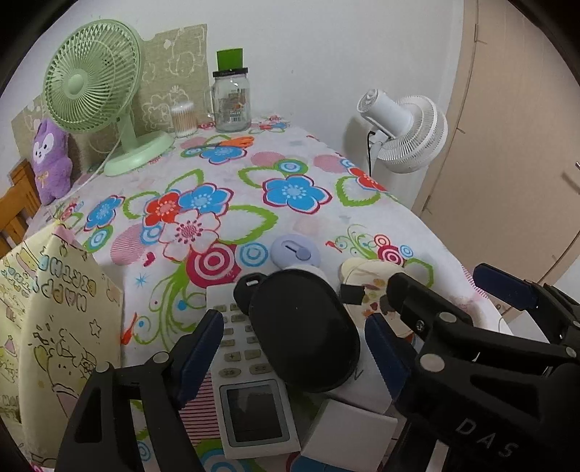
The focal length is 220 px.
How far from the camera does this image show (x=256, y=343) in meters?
0.13

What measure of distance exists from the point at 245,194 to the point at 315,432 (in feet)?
0.81

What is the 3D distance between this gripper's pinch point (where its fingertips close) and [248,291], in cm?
3.2

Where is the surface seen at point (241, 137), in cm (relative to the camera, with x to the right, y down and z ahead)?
(-9.8, -22.4, 38.2)

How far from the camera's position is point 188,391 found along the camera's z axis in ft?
0.21

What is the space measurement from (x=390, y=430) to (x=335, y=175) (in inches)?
11.59

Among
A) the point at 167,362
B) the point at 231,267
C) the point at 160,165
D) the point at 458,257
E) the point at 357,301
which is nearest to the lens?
the point at 167,362

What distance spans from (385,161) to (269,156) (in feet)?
1.45

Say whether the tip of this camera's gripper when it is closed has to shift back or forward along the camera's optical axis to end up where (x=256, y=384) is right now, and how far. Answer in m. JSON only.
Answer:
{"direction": "back", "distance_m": 0.018}

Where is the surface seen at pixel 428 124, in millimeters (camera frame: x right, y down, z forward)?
(376, -358, 455)

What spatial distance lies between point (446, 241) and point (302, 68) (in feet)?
3.67

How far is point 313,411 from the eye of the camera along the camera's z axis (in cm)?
11.7

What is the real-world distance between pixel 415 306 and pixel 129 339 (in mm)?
199

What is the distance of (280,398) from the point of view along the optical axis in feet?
0.35

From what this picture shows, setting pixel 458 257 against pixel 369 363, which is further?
pixel 458 257

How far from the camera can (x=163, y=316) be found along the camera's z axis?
0.509ft

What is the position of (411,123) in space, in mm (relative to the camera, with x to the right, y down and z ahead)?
(350, -384, 505)

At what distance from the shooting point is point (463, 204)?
33.45 inches

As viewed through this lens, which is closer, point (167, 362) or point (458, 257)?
point (167, 362)

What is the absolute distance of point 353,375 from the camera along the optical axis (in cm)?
11.1

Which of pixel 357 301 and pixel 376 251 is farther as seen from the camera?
pixel 376 251

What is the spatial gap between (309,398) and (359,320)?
0.217 ft

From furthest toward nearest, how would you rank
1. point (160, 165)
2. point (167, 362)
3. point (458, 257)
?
1. point (458, 257)
2. point (160, 165)
3. point (167, 362)

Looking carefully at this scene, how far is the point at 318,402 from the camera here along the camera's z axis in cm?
12.2

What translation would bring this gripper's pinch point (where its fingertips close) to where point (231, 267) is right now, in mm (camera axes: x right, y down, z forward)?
(-53, -23, 59)

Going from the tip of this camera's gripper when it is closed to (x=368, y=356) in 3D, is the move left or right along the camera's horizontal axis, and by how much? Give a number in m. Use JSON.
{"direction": "right", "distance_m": 0.046}

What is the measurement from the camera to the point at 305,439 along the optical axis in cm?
9.2
